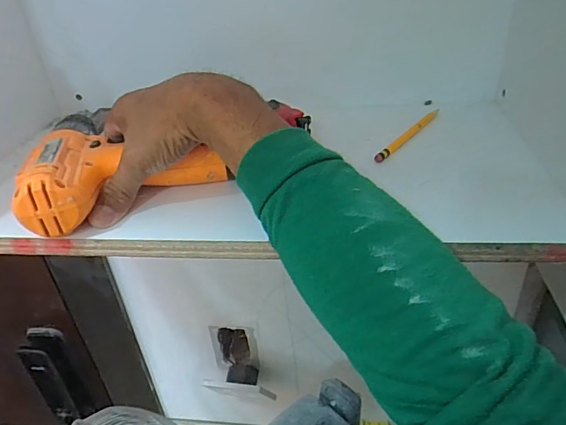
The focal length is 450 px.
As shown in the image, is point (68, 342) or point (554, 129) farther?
point (68, 342)

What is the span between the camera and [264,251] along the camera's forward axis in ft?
1.09

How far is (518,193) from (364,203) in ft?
0.82

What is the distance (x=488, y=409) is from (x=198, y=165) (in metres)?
0.27

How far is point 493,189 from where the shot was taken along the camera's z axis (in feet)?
1.60

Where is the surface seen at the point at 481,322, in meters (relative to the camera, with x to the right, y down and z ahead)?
(0.101, 0.056, 0.228)

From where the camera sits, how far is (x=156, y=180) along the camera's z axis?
38.6cm

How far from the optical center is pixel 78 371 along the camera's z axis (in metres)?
0.94

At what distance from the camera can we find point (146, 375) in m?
0.92

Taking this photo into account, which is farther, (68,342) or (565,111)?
(68,342)

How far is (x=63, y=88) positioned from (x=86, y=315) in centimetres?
45.7

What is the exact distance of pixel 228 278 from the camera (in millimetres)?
758

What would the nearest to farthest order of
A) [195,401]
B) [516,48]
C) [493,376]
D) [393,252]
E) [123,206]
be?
[493,376] → [393,252] → [123,206] → [516,48] → [195,401]

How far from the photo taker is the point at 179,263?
2.517 feet

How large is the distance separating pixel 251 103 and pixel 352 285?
5.71 inches

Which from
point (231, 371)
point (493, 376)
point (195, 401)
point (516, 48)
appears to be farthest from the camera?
point (195, 401)

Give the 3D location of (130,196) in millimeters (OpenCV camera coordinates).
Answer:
(-125, -13, 366)

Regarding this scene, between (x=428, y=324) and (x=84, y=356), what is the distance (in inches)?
34.38

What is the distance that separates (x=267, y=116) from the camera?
307 millimetres

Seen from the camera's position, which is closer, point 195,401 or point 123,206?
point 123,206

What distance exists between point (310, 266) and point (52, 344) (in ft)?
2.78

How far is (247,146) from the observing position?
0.972ft

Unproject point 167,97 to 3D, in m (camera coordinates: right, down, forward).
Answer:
(-0.085, -0.084, 0.328)
